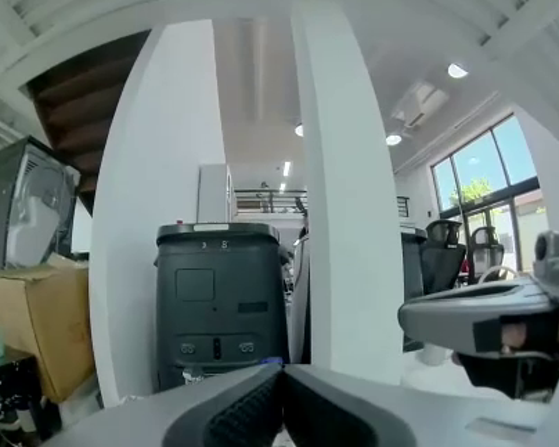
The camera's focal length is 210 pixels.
Seen from the camera, of point (190, 79) and point (404, 251) the further one is point (190, 79).
The real-world distance between point (404, 251) and point (244, 216) is approximately 5699 mm.
The camera is separated from point (285, 224) by 6137 mm.
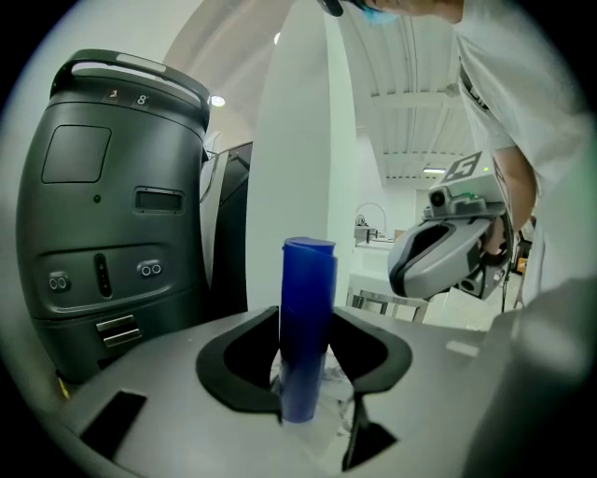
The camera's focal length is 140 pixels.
Seen from the camera, of point (313, 269) and point (279, 169) the further one is point (279, 169).
The real-world distance between point (313, 269) and point (284, 217) is approximately 217 mm.
The camera is separated from point (278, 224) by 299 mm.
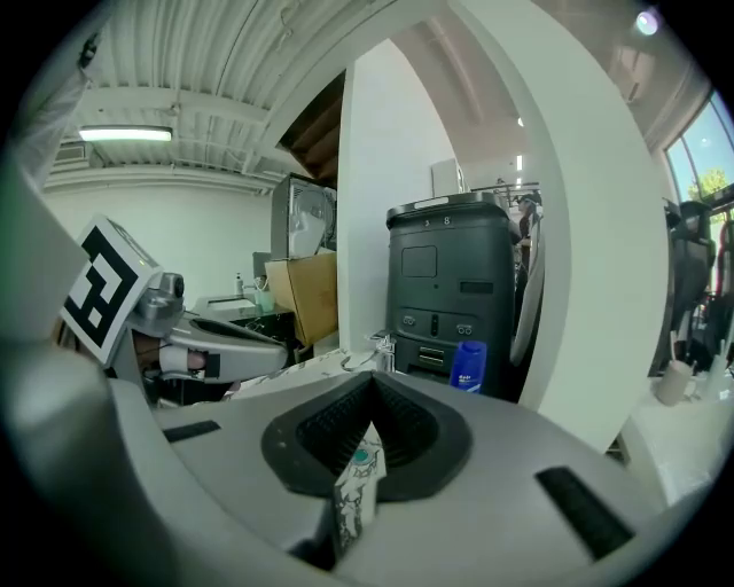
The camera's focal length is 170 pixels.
Seen from the camera, of point (368, 210) and point (486, 156) the further one is point (486, 156).
The real-world distance between point (332, 148) and point (368, 210) is approximately 1638 mm.
The camera is separated from point (429, 292) by 658 mm.
